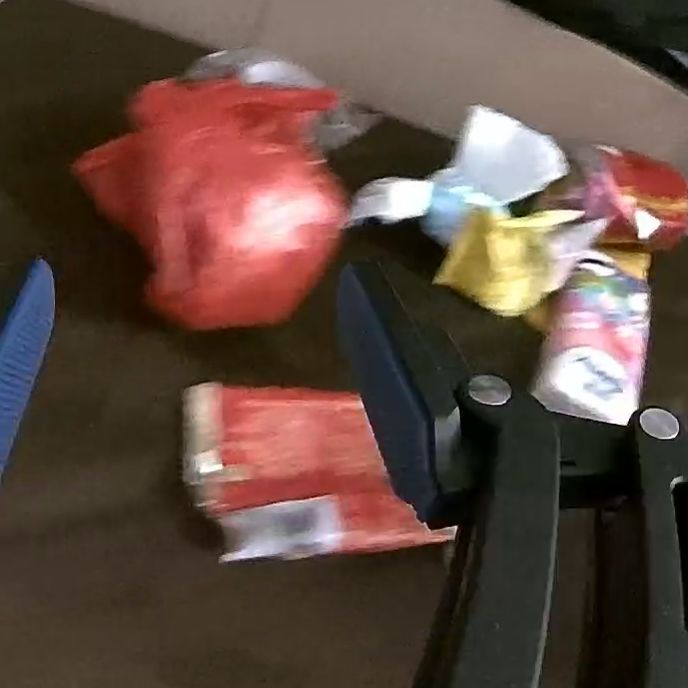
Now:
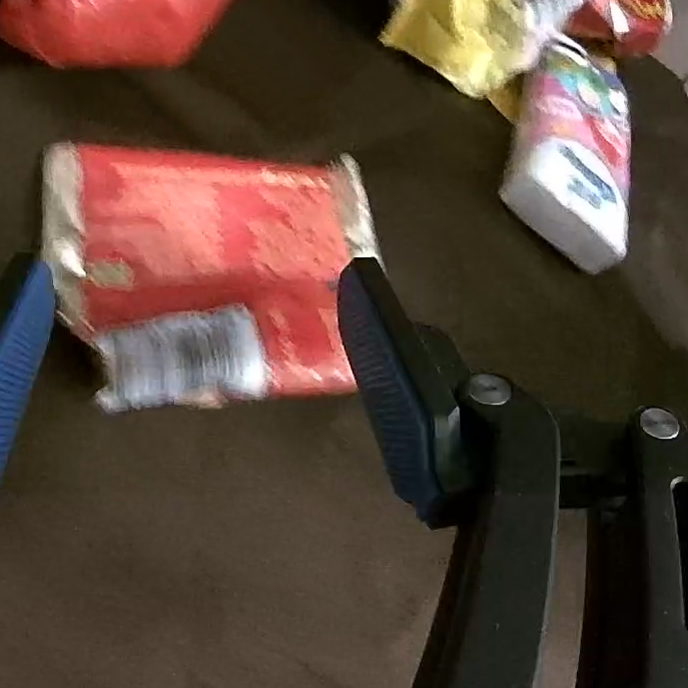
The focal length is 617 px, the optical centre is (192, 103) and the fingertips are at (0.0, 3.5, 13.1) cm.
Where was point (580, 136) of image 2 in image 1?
[596, 343]
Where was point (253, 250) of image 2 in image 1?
[339, 456]
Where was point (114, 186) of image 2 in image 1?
[238, 414]
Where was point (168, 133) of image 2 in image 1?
[277, 376]
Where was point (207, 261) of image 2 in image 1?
[306, 465]
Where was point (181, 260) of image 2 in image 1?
[287, 465]
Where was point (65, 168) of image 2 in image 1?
[201, 403]
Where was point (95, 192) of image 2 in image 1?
[223, 419]
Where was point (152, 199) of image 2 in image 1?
[266, 422]
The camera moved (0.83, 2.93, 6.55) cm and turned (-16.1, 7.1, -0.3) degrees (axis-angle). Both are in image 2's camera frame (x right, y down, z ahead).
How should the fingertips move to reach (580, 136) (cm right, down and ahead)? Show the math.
Match in image 1: (596, 343)
Lens distortion: too large to triangulate
Depth by eye ~ 20.0 cm
Right of the camera ~ 14.7 cm
Down from the camera ~ 1.2 cm
From the fingertips = (right, down, depth) - fingertips = (14.7, 1.2, 20.0) - (0.0, 3.5, 13.1) = (14.7, -2.3, 6.9) cm
Would the fingertips close on that exact spot? no
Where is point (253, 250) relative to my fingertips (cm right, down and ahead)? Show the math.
Match in image 1: (339, 456)
Lens distortion: too large to triangulate
Depth by eye ~ 14.6 cm
Right of the camera = (x - centre x) * depth / focal length = (253 - 192) * 14.6 / 617 = 1.4 cm
Down from the camera = (y - centre y) * depth / focal length = (250 - 103) * 14.6 / 617 = 3.5 cm
From the fingertips = (right, down, depth) - fingertips = (1.4, 3.5, 14.6) - (0.0, 3.5, 13.1) = (1.4, 0.0, 1.5) cm
Would the fingertips close on that exact spot? maybe
